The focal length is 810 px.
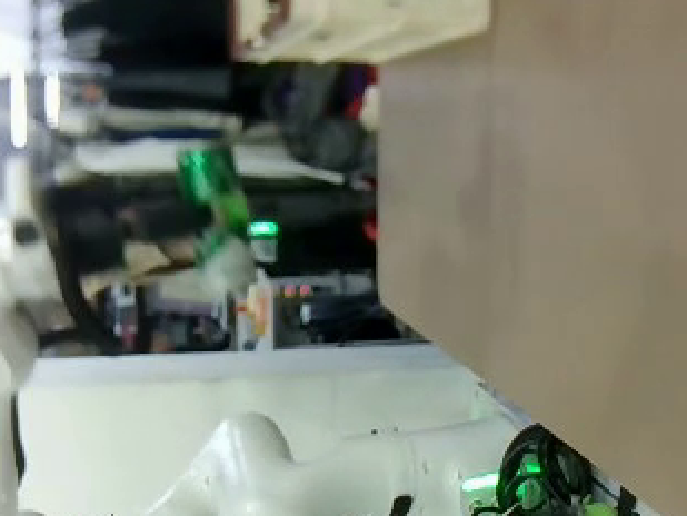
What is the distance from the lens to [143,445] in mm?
1611

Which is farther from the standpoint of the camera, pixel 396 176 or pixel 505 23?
pixel 396 176

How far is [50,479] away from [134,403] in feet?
0.81

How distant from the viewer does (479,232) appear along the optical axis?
81.2cm

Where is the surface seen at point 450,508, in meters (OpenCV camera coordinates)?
(0.132, 0.307, 0.956)

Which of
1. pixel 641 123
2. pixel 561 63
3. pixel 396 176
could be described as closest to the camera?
pixel 641 123

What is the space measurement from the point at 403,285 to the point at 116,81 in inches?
44.67

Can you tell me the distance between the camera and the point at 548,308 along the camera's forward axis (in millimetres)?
675

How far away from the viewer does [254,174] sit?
1872 millimetres

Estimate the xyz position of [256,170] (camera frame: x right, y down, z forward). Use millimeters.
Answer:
(-202, -206, 1877)

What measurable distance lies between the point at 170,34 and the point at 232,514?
1327mm

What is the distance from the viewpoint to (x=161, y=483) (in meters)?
1.62

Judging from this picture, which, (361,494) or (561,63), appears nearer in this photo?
(561,63)

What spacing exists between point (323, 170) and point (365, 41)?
3.419ft

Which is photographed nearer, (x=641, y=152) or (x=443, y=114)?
(x=641, y=152)

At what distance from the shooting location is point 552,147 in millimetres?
659

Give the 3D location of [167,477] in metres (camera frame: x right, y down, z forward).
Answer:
(-0.366, 0.458, 1.622)

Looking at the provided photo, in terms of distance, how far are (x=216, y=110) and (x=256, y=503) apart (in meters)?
1.25

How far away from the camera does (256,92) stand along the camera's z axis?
1952mm

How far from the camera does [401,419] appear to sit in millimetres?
1754

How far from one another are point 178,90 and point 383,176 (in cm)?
95.7

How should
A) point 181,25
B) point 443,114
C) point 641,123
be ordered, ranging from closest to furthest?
point 641,123 < point 443,114 < point 181,25

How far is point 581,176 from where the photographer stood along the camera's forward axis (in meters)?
0.61
